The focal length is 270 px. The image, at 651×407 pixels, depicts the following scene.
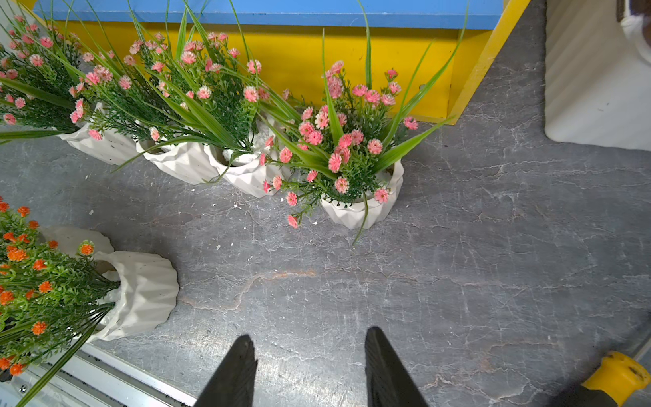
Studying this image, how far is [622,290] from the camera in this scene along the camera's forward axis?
0.278m

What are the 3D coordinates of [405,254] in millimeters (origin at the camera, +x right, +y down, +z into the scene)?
(88, 54, 310)

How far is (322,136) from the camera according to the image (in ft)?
0.600

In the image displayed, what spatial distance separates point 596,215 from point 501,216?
8.5 centimetres

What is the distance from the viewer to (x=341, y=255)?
0.319 meters

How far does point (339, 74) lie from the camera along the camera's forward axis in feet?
0.639

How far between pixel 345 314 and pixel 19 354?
0.280 meters

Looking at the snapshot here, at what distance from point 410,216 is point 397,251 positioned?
0.133 ft

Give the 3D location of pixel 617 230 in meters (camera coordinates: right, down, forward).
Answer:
(0.287, 0.025, 0.290)

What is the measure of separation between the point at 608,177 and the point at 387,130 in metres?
0.268

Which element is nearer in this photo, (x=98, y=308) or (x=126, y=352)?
(x=98, y=308)

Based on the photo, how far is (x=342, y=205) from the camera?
24.3 cm

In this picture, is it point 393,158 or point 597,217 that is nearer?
point 393,158

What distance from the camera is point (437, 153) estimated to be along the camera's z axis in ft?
1.087

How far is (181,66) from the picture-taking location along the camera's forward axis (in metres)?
0.192

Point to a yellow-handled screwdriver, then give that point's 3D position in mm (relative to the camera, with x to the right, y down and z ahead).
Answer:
(598, 390), at (229, 147, 246)

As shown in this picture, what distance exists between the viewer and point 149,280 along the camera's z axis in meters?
0.289

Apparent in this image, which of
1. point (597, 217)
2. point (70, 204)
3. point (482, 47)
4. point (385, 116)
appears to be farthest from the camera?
point (70, 204)
